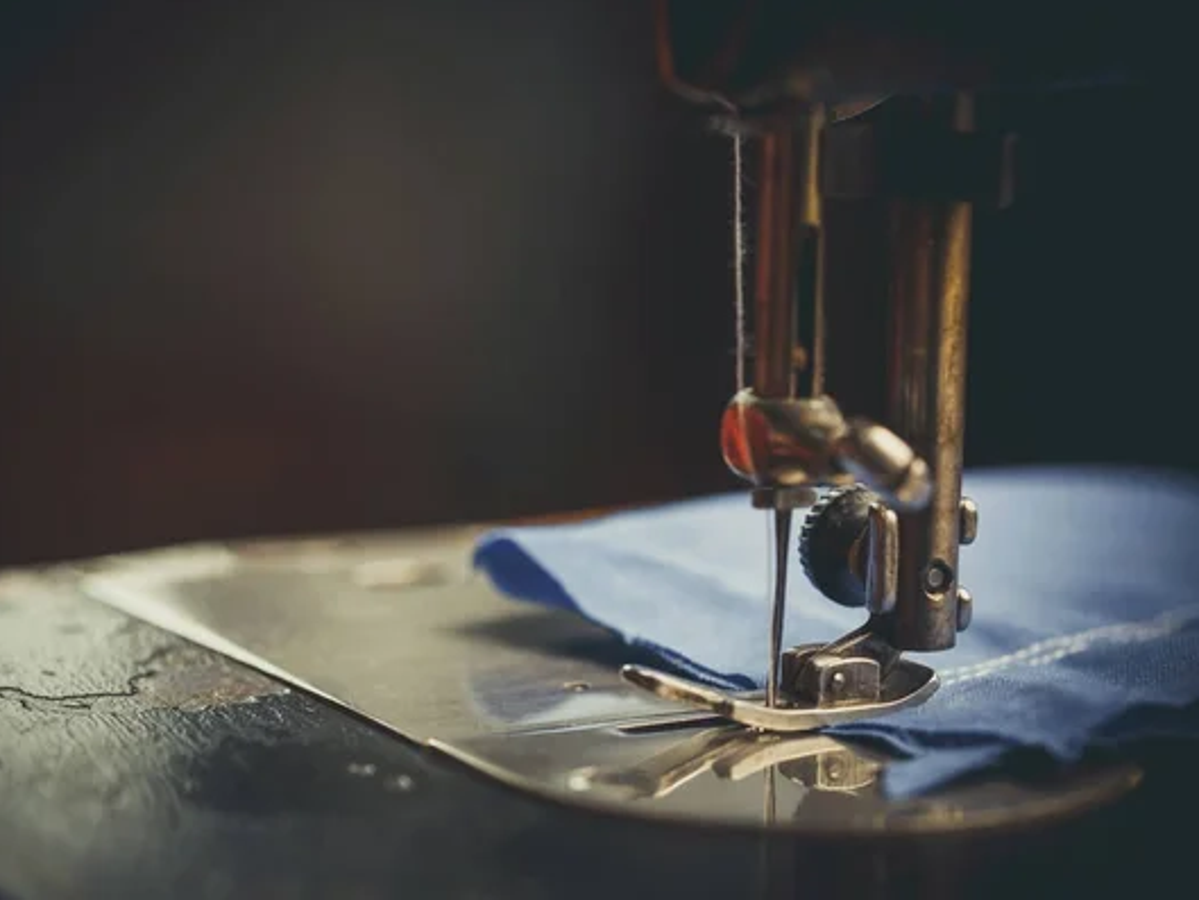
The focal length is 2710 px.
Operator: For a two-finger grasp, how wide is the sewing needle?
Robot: 0.001 meters
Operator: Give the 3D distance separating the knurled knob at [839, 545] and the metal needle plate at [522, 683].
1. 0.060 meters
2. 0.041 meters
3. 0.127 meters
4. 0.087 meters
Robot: 2.
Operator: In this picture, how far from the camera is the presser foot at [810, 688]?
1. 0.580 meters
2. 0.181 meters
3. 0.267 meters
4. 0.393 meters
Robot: 3.
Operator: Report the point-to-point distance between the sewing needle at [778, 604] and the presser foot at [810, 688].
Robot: 0.011 meters
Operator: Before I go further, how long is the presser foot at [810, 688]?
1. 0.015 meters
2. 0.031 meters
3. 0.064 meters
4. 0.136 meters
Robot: 2.
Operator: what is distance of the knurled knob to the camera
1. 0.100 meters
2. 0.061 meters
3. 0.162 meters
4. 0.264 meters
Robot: 4.
